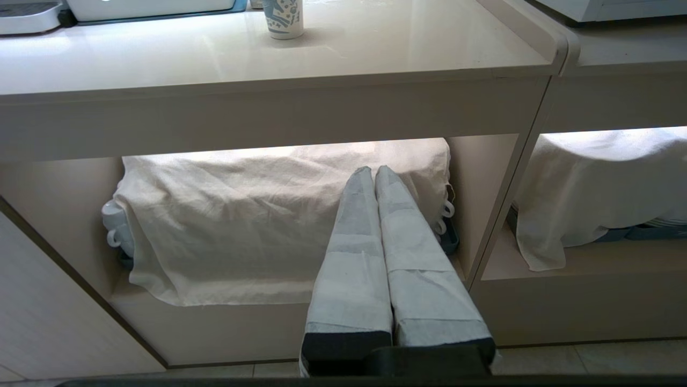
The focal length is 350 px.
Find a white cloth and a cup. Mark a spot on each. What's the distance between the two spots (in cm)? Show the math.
White cloth: at (604, 180), depth ~ 71.4 cm
Cup: at (287, 26), depth ~ 51.3 cm
Difference across the image ~ 66.0 cm
Depth difference = 71.4 - 51.3 = 20.1 cm
Straight-line distance = sqrt(difference across the image**2 + depth difference**2) = sqrt(66.0**2 + 20.1**2) = 69.0 cm
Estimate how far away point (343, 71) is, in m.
0.43
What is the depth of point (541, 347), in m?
1.05
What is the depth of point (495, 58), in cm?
44.5
